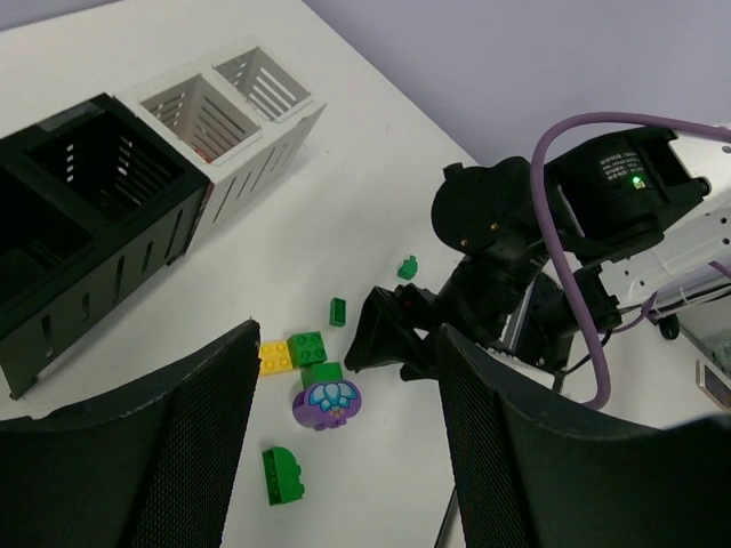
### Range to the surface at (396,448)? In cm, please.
48.8cm

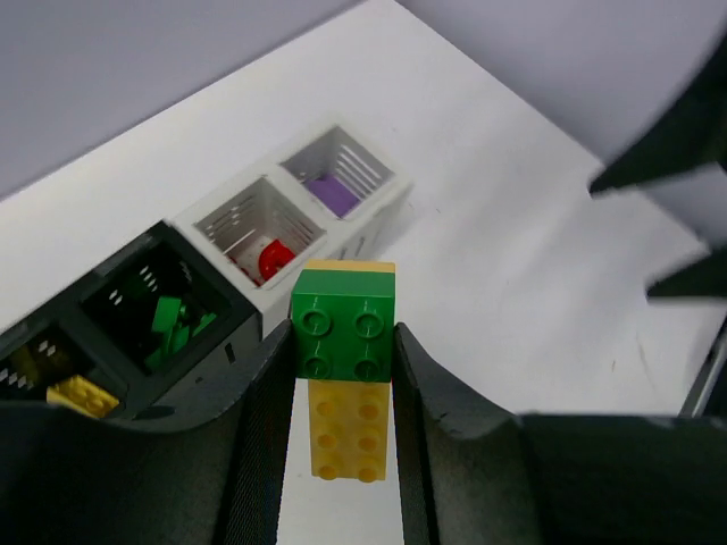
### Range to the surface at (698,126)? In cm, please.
24.8cm

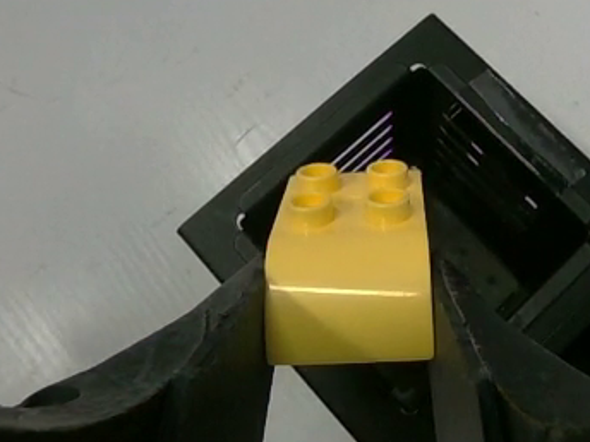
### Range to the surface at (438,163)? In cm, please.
27.2cm

